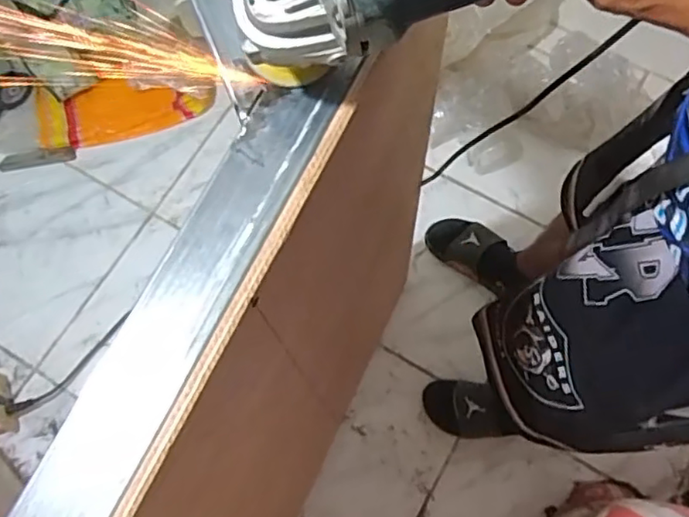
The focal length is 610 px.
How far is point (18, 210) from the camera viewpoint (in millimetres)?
1260

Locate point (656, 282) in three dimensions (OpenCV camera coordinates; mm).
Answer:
(217, 16, 417)

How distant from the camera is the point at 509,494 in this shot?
3.582 feet

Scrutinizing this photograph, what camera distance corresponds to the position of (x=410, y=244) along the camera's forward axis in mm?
1242

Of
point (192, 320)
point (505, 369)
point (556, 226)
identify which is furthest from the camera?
point (556, 226)

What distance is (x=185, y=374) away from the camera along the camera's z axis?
0.331 meters

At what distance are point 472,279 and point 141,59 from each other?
0.846m

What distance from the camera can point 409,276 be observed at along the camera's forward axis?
1219mm

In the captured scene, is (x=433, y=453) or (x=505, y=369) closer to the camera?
(x=505, y=369)

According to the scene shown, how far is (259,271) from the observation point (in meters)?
0.348

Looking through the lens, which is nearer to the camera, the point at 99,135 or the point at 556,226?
the point at 556,226

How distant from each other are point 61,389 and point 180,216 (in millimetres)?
399

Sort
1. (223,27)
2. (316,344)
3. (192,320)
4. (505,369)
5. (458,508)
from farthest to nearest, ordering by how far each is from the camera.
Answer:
(316,344) → (458,508) → (505,369) → (223,27) → (192,320)

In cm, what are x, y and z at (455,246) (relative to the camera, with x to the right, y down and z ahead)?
(21.7, -2.3, 118.6)

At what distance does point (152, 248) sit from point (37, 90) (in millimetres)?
424

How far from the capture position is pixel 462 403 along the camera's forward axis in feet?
3.682

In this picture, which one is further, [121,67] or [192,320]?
[121,67]

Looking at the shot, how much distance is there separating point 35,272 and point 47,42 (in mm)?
495

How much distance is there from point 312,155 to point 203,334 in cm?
12.5

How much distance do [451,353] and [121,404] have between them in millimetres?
890

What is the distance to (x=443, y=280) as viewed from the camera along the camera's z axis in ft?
3.977

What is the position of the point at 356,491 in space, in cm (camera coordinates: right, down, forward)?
(2.1, 42.3, 109.7)

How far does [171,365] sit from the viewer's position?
0.333 metres
